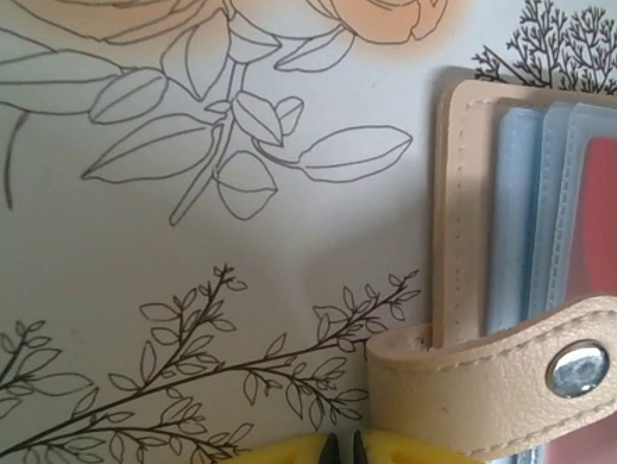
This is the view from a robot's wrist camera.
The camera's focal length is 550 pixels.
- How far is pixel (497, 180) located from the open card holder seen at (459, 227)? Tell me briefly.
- Just about 1.0 cm.
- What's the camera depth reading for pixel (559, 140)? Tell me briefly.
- 9.2 cm, roughly.
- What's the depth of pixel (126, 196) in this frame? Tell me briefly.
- Approximately 7.5 cm.
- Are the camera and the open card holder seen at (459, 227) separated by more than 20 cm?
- No.
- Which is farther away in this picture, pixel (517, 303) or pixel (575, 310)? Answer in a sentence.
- The farther one is pixel (517, 303).
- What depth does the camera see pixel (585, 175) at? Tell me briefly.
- 9.3 cm from the camera.
